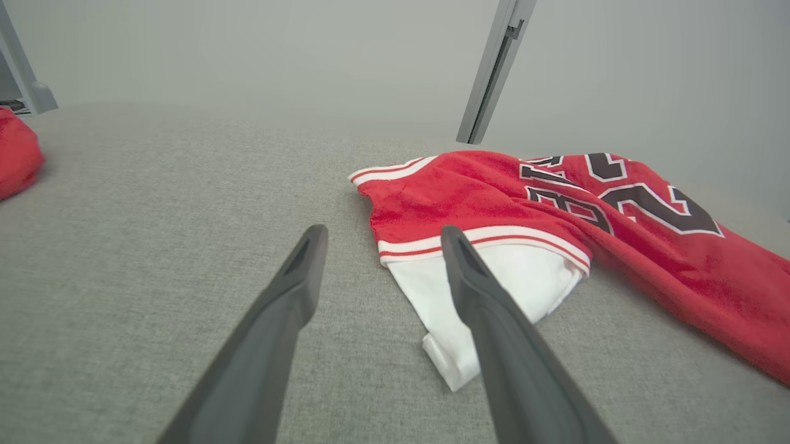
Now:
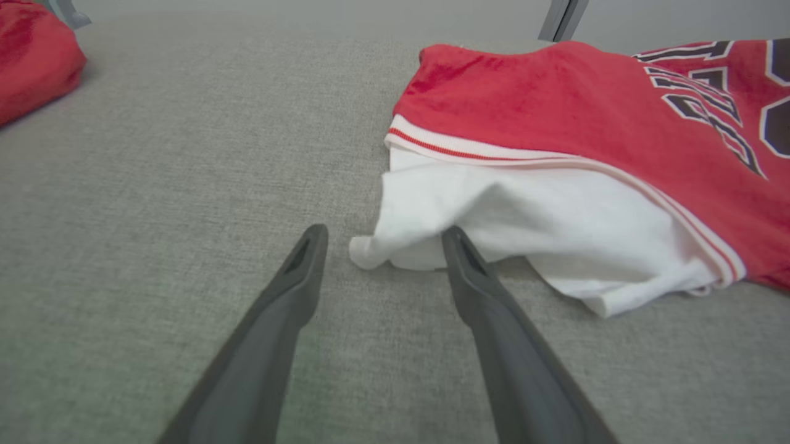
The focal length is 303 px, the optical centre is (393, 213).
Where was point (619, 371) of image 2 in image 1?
[433, 421]
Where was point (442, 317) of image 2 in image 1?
[306, 385]
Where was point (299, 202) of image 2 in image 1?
[210, 294]
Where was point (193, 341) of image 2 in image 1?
[110, 410]
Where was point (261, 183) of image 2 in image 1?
[182, 278]
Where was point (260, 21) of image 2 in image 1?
[207, 122]
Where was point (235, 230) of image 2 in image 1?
[155, 319]
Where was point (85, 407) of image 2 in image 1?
out of view
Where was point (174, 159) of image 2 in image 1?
[113, 256]
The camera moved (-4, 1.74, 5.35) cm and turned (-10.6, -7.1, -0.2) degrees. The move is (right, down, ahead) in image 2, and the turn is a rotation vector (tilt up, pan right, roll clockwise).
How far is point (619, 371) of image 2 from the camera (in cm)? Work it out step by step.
Match in image 1: (433, 421)
Lens distortion: too large to triangulate
Estimated depth ≈ 9.9 cm
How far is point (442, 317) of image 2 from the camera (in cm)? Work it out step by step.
Match in image 1: (306, 385)
Lens distortion: small
Corrected for the turn = (306, 385) rotated by (10.6, 7.1, 0.2) degrees = (350, 314)
Shift in x = 350 − 442 = -92 px
Pixels from centre = 350 − 393 = -43 px
Depth = (focal length × move right − pixels from centre × move ahead) / shift = (303 × (-4) − (-43) × 5.35) / (-92) = (-1212 − (-230.05)) / (-92) = -981.95 / (-92) = 10.7 cm
